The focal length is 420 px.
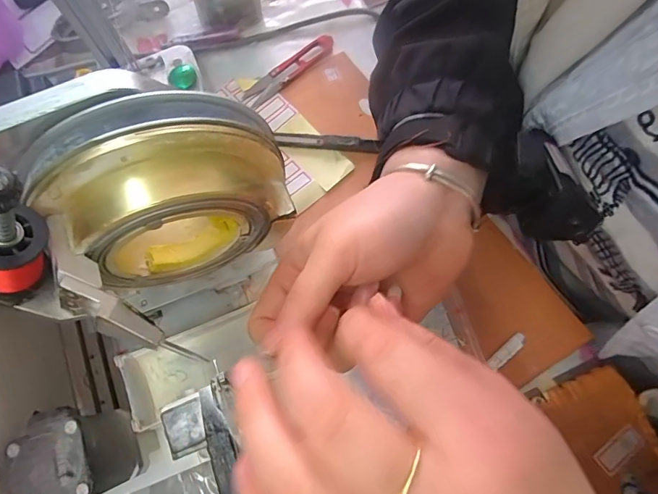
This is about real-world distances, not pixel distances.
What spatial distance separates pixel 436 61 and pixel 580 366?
240mm

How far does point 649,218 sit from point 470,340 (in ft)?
0.459

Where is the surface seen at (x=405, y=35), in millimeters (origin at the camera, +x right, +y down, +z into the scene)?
(47, -133, 270)

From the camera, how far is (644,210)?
0.746 ft

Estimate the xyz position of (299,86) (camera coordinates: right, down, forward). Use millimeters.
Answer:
(-29, -151, 397)

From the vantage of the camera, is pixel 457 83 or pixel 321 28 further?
pixel 321 28

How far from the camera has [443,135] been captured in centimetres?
22.9

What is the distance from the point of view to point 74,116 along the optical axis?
0.151m

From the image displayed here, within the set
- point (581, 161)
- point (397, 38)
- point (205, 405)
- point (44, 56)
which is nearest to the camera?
point (205, 405)

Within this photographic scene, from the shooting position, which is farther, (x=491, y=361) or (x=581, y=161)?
(x=491, y=361)

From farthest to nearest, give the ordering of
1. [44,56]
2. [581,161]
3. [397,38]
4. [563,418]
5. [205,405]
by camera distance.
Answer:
[44,56], [563,418], [397,38], [581,161], [205,405]

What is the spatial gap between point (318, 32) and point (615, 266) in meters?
0.324

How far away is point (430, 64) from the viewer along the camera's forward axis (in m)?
0.252

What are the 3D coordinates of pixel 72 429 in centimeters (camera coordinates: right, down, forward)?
(-13.3, 9.4, 20.9)

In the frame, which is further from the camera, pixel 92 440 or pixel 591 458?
pixel 591 458

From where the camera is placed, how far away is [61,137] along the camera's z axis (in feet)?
0.501

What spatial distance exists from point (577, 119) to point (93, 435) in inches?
11.78

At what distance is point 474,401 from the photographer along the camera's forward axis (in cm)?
13.2

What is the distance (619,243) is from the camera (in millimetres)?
246

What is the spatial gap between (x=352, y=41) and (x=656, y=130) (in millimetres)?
277

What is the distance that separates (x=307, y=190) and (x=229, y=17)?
190 millimetres

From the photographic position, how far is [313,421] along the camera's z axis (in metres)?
0.122

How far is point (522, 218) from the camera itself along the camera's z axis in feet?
0.790
